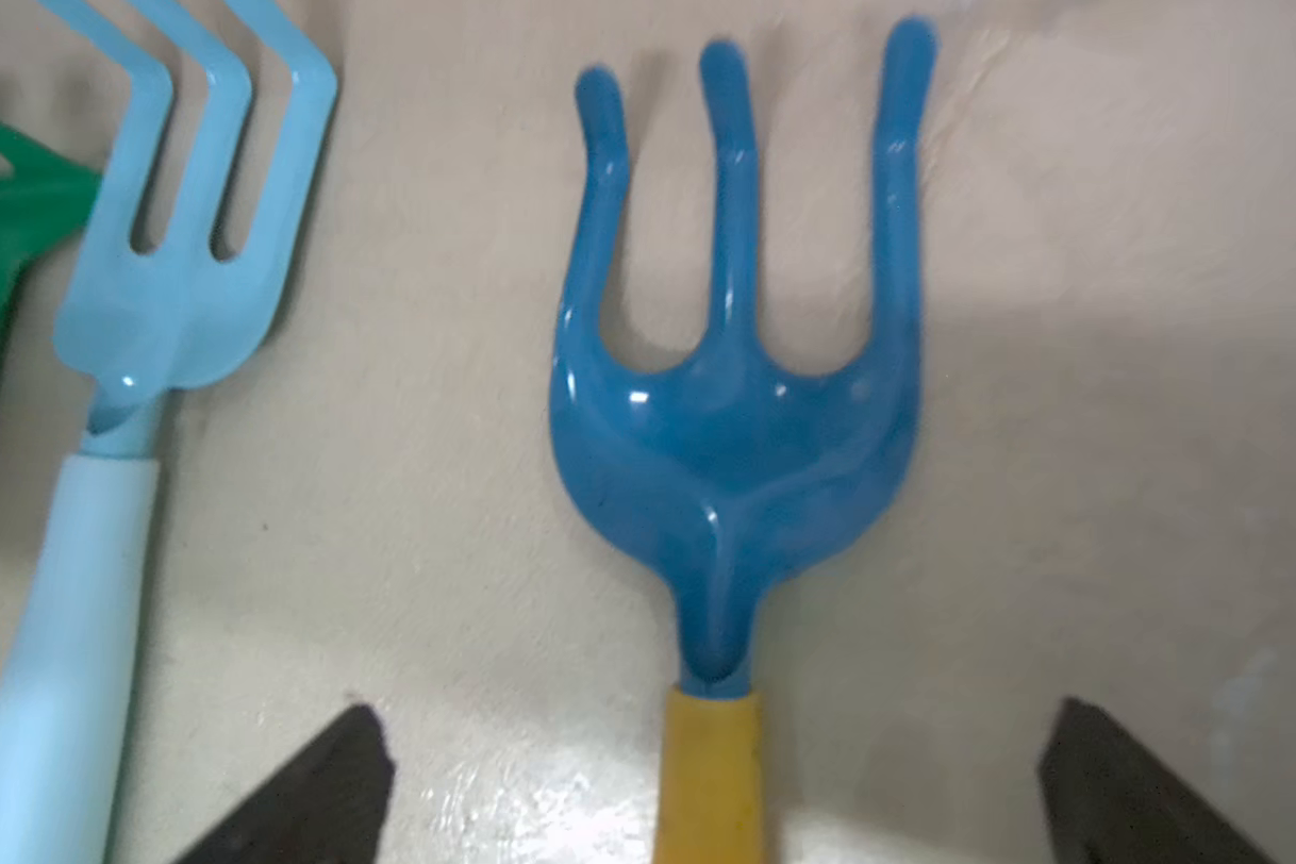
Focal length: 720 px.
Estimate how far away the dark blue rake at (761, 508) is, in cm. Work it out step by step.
Physical span ≈ 6.0 cm
Opposite edges: (571, 500), (881, 514)
Span in pixels = √((881 − 571)² + (514 − 500)²) = 310 px
Distance from the camera = focal length × physical span / span in pixels = 720 × 6.0 / 310 = 13.9 cm
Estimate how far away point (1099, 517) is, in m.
0.127
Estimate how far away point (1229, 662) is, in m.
0.119
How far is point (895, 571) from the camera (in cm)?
13.5
